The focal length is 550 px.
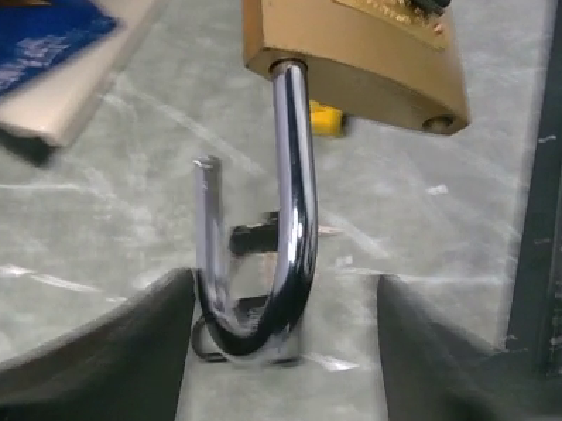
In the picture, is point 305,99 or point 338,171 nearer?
point 305,99

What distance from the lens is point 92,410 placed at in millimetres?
83

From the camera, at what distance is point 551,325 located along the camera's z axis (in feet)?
1.362

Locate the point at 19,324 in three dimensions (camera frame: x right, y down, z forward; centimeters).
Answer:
(-22.2, 9.7, 47.5)

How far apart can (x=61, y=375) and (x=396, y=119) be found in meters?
0.099

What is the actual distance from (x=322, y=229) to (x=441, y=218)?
0.337 ft

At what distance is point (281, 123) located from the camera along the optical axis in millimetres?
112

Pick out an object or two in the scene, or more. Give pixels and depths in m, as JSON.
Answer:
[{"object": "shackle", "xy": [281, 232], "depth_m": 0.109}]

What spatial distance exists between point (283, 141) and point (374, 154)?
0.412m

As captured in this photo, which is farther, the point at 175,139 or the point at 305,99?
the point at 175,139

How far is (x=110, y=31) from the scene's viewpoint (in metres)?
0.594

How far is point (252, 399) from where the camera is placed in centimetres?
41.8

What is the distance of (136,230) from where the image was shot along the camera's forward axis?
506mm

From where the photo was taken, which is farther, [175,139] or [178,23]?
[178,23]

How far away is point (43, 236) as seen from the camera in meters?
0.516

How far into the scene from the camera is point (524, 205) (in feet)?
1.531

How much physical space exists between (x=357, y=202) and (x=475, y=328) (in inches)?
5.74

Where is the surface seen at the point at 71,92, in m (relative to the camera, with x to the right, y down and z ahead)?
(-0.210, -0.118, 0.566)
